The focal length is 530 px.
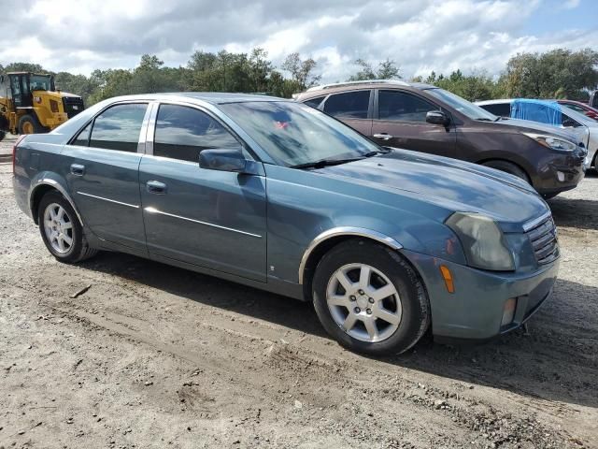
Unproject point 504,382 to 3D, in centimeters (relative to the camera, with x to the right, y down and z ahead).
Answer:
(119, 92, 308)

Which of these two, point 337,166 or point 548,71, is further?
point 548,71

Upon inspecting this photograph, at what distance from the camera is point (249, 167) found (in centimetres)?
370

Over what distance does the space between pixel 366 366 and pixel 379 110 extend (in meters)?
5.00

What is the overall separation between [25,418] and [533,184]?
6.10m

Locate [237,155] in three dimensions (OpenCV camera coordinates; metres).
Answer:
(-0.42, -0.47, 3.63)

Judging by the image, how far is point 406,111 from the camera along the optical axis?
7367mm

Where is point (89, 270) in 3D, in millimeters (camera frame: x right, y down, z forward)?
(-2024, 446, 5102)

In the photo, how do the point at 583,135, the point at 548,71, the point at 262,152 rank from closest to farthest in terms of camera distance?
1. the point at 262,152
2. the point at 583,135
3. the point at 548,71

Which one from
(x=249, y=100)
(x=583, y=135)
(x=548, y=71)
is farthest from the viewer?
(x=548, y=71)

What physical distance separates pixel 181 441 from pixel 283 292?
1328mm

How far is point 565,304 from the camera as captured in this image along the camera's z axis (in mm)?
4172

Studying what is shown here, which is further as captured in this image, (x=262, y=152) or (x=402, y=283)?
(x=262, y=152)

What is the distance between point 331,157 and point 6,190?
788 centimetres

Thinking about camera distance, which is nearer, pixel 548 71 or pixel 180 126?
pixel 180 126

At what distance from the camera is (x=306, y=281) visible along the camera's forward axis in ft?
11.7

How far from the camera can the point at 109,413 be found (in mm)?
2834

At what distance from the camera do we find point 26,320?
402cm

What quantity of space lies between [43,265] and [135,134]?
6.10ft

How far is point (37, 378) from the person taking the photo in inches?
126

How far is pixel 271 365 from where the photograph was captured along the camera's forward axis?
10.9 ft

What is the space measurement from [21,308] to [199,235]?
5.35 feet

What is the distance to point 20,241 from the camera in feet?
20.1
